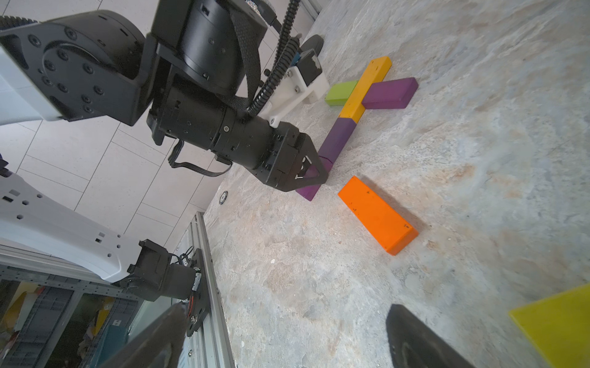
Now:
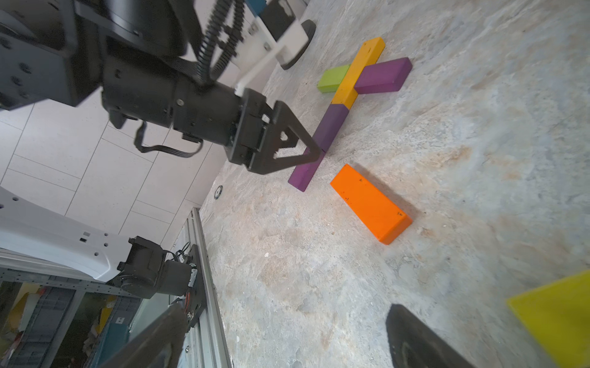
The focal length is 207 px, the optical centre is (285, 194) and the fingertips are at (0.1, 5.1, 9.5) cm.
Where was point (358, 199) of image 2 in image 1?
[365, 210]
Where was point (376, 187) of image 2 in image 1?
[383, 199]
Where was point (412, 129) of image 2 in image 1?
[418, 146]
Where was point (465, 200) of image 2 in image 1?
[469, 215]
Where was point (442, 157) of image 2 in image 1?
[447, 174]
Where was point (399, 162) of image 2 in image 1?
[405, 176]
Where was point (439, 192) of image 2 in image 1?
[444, 206]
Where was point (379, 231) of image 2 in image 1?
[386, 241]
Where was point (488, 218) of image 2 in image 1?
[490, 233]
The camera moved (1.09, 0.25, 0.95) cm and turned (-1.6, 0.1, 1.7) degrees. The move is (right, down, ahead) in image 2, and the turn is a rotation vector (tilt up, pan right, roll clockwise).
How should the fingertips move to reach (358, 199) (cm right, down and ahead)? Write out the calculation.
Same point in image 1: (365, 210)
Lens distortion: small
Corrected for the turn = (365, 210) rotated by (1.6, -0.1, -1.7) degrees = (365, 202)
Parallax in x = 365 - 358 = 7 px, too small to triangulate
Depth by eye ~ 20.2 cm
Right of the camera = (x - centre x) * depth / focal length = (358 - 285) * 20.2 / 207 = 7.1 cm
Down from the camera = (y - centre y) * depth / focal length = (199 - 194) * 20.2 / 207 = 0.5 cm
Offset = (right, down, depth) - fingertips = (7.1, 0.5, 20.2) - (0.1, 5.1, 9.5) = (7.0, -4.6, 10.7) cm
If I closed now, would that point be between the fingertips? no
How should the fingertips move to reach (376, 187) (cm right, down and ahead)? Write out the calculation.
Same point in image 1: (383, 199)
Lens distortion: small
Corrected for the turn = (383, 199) rotated by (1.6, -0.1, -1.7) degrees = (383, 190)
Parallax in x = 383 - 376 = 7 px, too small to triangulate
Depth by eye ~ 19.3 cm
Right of the camera = (x - centre x) * depth / focal length = (376 - 285) * 19.3 / 207 = 8.5 cm
Down from the camera = (y - centre y) * depth / focal length = (187 - 194) * 19.3 / 207 = -0.7 cm
Offset = (right, down, depth) - fingertips = (8.5, -0.7, 19.3) - (0.1, 5.1, 9.5) = (8.4, -5.8, 9.8) cm
If I closed now, would that point be between the fingertips? no
